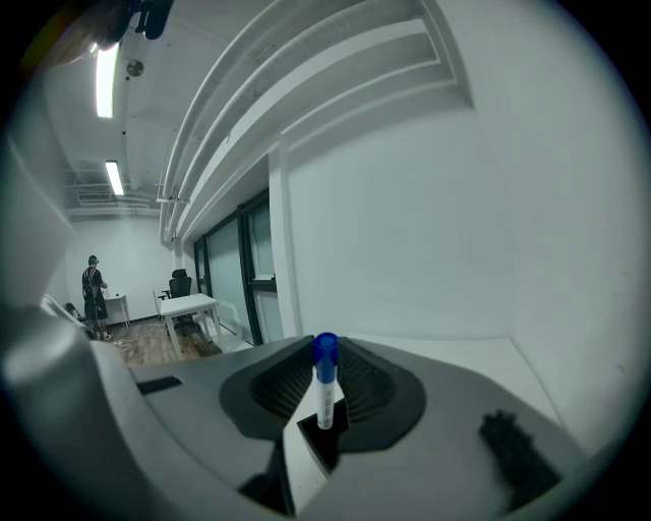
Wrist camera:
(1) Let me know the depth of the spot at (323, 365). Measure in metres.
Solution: It's 0.101 m away.
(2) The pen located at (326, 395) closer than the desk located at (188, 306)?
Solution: Yep
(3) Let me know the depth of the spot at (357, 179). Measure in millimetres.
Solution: It's about 552 mm away.
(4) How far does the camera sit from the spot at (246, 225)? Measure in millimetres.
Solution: 1463 mm from the camera.
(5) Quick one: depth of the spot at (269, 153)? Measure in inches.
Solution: It's 30.8 in away.
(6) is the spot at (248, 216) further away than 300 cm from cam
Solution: Nope
